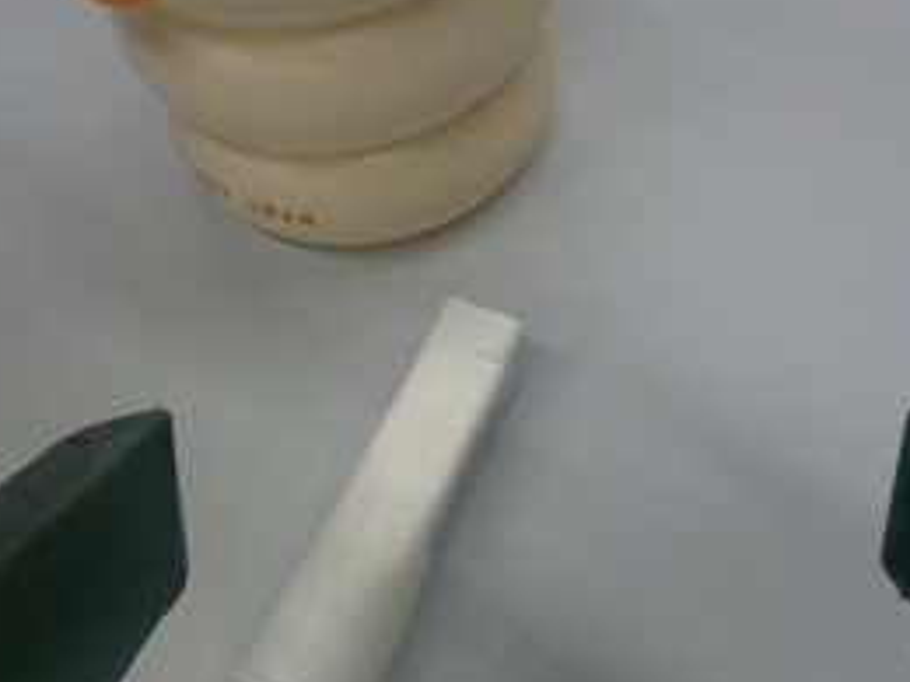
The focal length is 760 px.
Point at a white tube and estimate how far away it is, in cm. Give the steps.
Pixel: (397, 512)
Endpoints: (348, 486), (442, 533)
Size in pixels = sqrt((442 - 348)^2 + (533 - 486)^2) = 105 px
Actual size: about 2.0 cm
Depth = focal length * actual size / size in pixels = 760 * 2.0 / 105 = 14.5 cm
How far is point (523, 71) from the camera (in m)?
0.177
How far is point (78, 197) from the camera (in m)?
0.218
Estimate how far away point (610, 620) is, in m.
0.150
